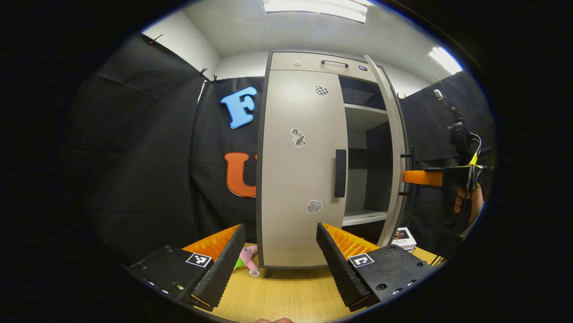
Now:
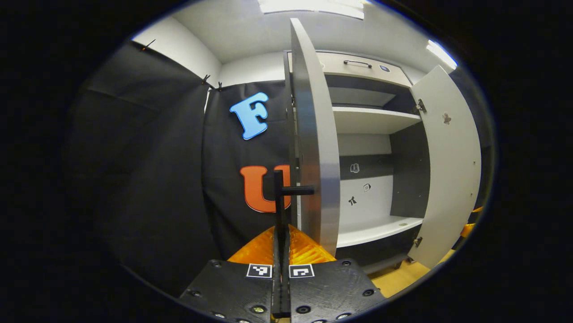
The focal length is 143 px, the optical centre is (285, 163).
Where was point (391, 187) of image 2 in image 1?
[365, 180]
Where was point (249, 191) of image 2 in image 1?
[231, 175]
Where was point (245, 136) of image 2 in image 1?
[232, 125]
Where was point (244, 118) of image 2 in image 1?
[233, 109]
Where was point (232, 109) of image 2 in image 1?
[223, 100]
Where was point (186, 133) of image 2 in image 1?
[180, 119]
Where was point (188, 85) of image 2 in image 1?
[186, 77]
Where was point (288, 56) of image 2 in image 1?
[272, 56]
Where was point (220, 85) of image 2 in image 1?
[215, 78]
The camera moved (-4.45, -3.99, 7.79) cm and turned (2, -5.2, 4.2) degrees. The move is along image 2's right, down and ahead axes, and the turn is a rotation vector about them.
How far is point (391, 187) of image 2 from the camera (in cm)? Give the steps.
In image 1: (365, 180)
Lens distortion: too large to triangulate
Depth ~ 53.4 cm
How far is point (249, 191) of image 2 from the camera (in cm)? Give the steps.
In image 1: (231, 175)
Lens distortion: small
With the camera's turn undone = (231, 175) rotated by (-2, 5.2, -4.2) degrees = (246, 183)
Shift in y = 183 - 191 = -8 px, too small to triangulate
Depth ~ 74.7 cm
